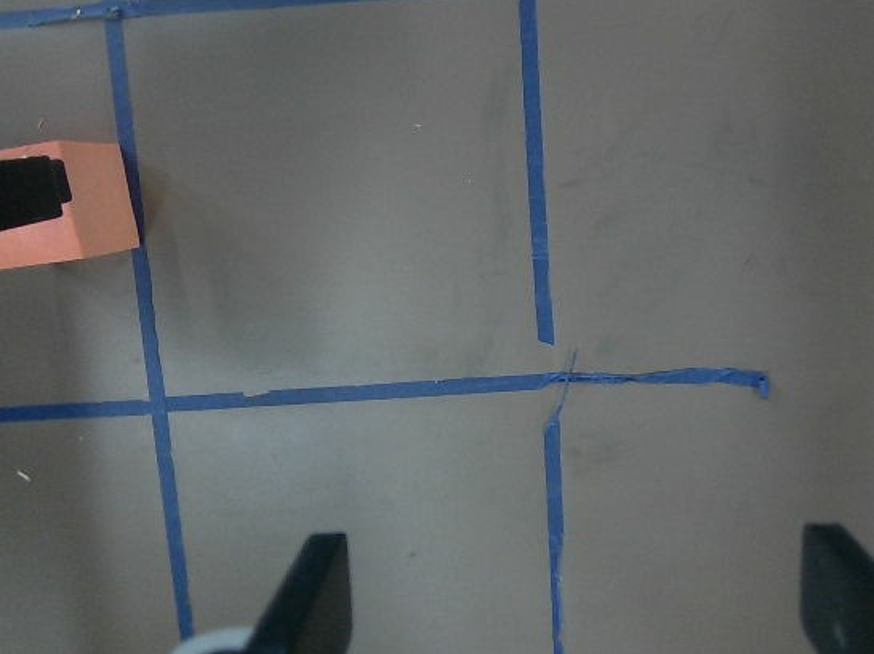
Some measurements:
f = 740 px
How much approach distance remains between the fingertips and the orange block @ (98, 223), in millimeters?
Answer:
259 mm
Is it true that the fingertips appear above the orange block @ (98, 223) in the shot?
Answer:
no
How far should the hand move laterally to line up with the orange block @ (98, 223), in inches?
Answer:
left by 9.7 in
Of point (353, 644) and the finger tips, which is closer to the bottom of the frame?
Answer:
point (353, 644)
